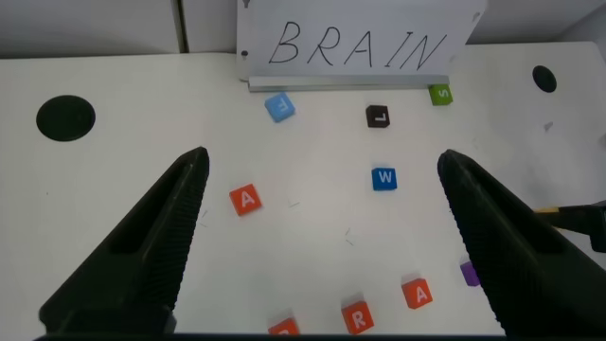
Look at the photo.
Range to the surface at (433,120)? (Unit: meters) 0.492 meters
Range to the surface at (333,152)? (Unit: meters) 0.432 meters
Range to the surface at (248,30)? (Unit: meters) 0.363 meters
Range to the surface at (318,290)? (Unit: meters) 0.376 meters
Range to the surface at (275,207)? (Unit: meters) 0.391 meters
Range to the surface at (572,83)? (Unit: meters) 0.611 meters
